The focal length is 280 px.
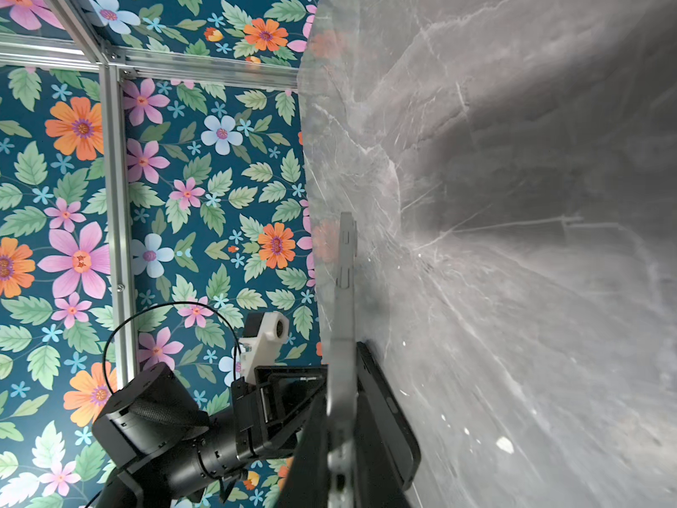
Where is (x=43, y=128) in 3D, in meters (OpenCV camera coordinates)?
(-0.582, -0.232, 0.556)

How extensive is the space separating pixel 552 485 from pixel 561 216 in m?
0.14

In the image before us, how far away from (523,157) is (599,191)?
41mm

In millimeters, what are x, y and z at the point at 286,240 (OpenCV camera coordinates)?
(-125, -33, 702)

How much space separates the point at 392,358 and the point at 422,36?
0.959ft

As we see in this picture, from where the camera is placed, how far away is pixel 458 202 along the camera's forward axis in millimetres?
206

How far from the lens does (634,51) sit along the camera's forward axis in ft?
0.36

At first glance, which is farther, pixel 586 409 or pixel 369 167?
pixel 369 167

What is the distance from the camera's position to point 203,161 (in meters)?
0.65

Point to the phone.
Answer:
(345, 286)

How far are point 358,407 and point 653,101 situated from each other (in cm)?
15.0

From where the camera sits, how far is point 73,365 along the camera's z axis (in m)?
0.57

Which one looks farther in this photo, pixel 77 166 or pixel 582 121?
pixel 77 166

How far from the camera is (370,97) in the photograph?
1.041ft

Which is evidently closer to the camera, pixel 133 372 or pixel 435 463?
pixel 435 463

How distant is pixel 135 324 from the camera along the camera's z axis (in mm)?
581

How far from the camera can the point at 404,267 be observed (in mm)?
283

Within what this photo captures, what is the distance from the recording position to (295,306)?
70.6 centimetres
